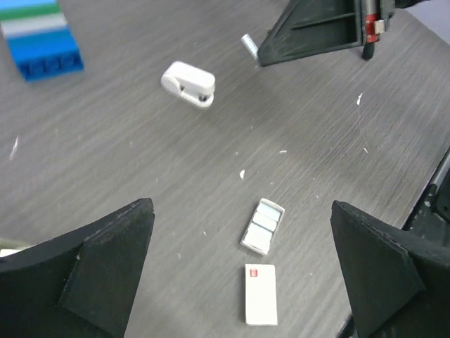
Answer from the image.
how much to nudge the hand left or right for the stapler seen at (188, 81)
Left by 0.065 meters
How much does the wrist need to advance for the fingertips to be even with the stapler seen at (188, 81)?
0.228 meters
How far must the end effector move forward until its tips are level with the white box seen at (260, 272)?
0.035 meters
What's the lateral misalignment of the white box seen at (260, 272) relative to the jaws?
Right by 0.017 meters
